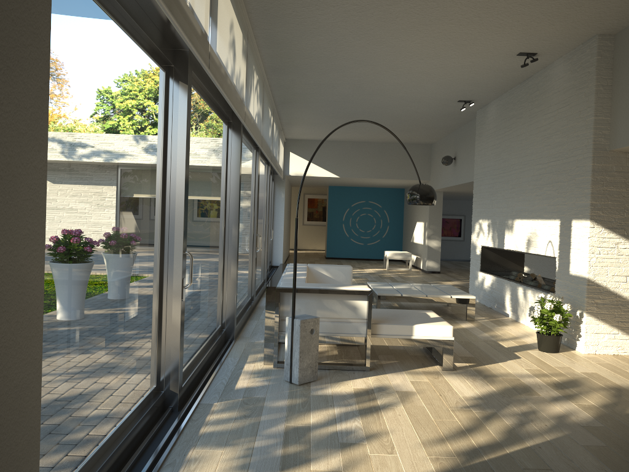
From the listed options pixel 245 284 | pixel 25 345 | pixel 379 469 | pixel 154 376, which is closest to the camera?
pixel 25 345

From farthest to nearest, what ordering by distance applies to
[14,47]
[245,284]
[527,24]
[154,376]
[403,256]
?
1. [403,256]
2. [245,284]
3. [527,24]
4. [154,376]
5. [14,47]

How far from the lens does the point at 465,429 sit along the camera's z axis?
320 centimetres

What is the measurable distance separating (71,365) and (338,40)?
4.47m

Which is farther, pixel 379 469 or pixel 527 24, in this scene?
pixel 527 24

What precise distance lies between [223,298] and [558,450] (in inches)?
126

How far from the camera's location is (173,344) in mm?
3354

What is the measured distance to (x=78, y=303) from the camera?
2159 mm

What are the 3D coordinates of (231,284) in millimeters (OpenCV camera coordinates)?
(-799, 530, 5229)

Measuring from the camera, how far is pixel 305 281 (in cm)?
483

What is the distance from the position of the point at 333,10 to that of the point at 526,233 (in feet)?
12.1

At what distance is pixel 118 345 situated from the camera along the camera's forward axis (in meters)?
2.63

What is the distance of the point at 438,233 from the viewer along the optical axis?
42.4ft

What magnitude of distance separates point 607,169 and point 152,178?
4285 millimetres

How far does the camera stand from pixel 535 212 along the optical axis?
645cm

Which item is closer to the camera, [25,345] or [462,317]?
[25,345]

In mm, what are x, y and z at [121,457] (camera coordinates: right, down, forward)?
(-924, 1096, 2613)

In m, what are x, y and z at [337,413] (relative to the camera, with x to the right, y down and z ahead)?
(0.14, 1.15, 3.39)

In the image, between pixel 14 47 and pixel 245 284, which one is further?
pixel 245 284

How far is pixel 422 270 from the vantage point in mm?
13391

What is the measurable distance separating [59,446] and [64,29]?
1.53 m

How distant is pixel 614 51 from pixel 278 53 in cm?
340

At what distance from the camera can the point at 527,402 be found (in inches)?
147
